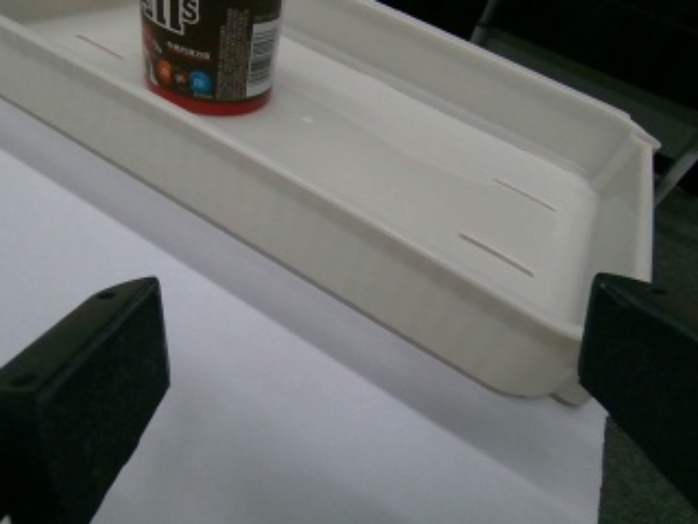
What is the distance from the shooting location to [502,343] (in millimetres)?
142

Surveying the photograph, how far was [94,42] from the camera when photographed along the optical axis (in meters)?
0.252

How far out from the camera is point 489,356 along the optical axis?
0.148 metres

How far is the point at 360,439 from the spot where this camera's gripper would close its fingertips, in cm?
4.8

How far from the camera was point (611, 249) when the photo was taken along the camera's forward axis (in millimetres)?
195

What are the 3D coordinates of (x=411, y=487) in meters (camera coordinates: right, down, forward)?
(0.017, 0.062, 0.130)

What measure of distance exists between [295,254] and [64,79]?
10.8cm

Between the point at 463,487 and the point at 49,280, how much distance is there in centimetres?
13.9

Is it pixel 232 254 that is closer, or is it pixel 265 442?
pixel 265 442

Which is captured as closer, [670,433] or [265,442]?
[670,433]

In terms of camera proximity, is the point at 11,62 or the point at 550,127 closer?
the point at 11,62

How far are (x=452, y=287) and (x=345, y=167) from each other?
109 mm

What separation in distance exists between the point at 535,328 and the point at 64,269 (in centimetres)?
14.5

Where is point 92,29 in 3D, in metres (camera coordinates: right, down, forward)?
(-0.145, -0.131, 0.261)

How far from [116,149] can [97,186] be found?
0.053 feet

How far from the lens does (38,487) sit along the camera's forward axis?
0.056m

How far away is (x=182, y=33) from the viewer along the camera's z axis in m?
0.200

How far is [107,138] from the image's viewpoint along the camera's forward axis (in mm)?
177

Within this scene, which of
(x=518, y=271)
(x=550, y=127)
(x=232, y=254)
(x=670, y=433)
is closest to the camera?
(x=670, y=433)

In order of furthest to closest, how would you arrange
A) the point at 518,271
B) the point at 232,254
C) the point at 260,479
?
1. the point at 518,271
2. the point at 232,254
3. the point at 260,479

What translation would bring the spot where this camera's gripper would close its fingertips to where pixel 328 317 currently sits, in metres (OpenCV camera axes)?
(-0.012, 0.011, 0.050)

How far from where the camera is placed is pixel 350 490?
12.5cm

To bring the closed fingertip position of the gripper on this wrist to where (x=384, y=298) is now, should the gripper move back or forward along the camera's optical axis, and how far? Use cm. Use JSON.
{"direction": "forward", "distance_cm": 4.2}

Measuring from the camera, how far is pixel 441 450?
140 millimetres

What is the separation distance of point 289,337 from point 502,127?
0.215 meters

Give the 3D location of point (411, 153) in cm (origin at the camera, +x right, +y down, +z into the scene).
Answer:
(3.3, -5.7, 25.3)

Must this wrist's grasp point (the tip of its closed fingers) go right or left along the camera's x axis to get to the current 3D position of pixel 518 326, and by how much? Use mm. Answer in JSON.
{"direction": "right", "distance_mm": 43}
